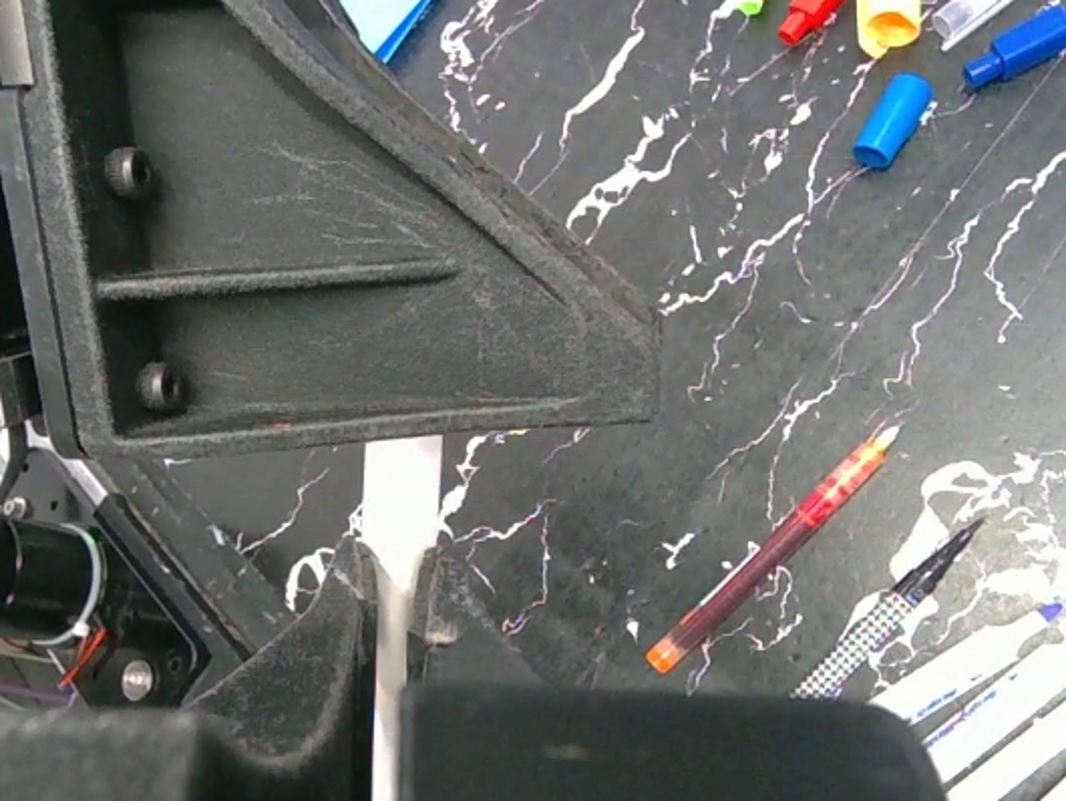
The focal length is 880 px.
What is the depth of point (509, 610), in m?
0.363
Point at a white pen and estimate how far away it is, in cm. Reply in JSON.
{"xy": [986, 653], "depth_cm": 27.4}
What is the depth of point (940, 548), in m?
0.292
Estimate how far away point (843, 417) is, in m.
0.319
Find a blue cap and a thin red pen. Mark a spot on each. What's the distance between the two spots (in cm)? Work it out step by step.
Blue cap: pixel (898, 115), depth ≈ 32.2 cm
Thin red pen: pixel (849, 473), depth ≈ 30.6 cm
Difference in the image plane ≈ 13.6 cm
Depth difference = 32.2 - 30.6 = 1.6 cm
Total distance = √(difference in the image plane² + depth difference²) = √(13.6² + 1.6²) = 13.7 cm
